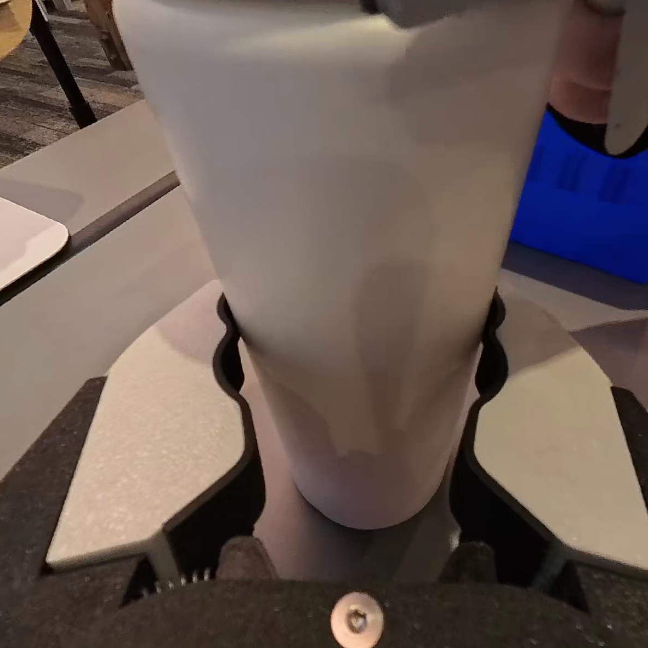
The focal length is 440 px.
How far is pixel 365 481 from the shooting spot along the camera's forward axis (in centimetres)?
13.8

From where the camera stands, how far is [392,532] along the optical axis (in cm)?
18.4

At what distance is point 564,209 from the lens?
246 mm

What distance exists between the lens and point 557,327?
0.335 ft

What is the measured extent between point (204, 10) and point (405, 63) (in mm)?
23

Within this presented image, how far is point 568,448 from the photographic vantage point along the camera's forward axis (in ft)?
0.237

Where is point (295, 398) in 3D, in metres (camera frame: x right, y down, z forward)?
(-0.006, 0.019, 0.114)

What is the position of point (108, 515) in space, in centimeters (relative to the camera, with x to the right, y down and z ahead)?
(-3.0, 2.7, 6.7)

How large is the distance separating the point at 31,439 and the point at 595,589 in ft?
0.843

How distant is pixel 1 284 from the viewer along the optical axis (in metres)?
0.317

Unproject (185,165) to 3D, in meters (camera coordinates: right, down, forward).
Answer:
(-0.021, -0.025, 0.072)

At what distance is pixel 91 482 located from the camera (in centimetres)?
7.2

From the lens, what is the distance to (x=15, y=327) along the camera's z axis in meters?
0.294

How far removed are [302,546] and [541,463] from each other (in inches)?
5.55

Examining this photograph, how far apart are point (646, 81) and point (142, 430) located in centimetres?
9.7

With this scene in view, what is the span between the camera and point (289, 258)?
0.242ft
